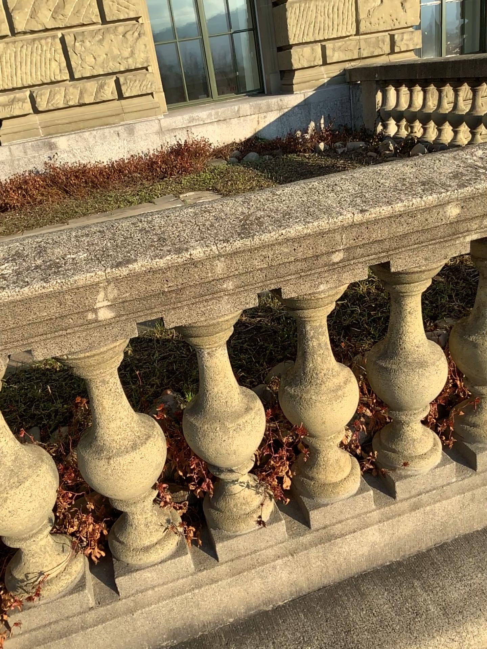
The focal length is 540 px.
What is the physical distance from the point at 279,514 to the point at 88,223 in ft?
2.93

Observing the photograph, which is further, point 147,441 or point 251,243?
point 147,441

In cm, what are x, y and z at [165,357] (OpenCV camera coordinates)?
(-30, 16, 212)

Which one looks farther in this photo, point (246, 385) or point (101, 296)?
point (246, 385)

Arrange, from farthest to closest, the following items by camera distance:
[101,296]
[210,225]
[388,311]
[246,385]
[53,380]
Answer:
[53,380] → [246,385] → [388,311] → [210,225] → [101,296]

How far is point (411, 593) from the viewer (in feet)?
4.74

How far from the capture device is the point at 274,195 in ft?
3.70

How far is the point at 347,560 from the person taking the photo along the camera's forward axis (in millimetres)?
1484

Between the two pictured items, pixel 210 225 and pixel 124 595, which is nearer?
pixel 210 225

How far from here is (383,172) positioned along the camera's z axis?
118 cm

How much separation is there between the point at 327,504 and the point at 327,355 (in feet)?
1.40

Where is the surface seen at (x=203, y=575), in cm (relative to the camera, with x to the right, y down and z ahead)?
(-10, 66, 137)

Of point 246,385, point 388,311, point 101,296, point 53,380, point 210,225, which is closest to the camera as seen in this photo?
point 101,296

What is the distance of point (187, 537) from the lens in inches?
54.3

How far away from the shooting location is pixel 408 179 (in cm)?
112

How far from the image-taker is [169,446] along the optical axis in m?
1.57

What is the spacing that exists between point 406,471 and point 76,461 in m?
0.87

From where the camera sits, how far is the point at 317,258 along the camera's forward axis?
42.7 inches

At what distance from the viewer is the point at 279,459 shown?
4.75ft

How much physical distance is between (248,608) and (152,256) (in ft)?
3.38

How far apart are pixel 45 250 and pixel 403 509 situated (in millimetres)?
1149

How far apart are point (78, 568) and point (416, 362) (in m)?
0.98

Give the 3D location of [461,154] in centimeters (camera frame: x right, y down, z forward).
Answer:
(50, -37, 124)
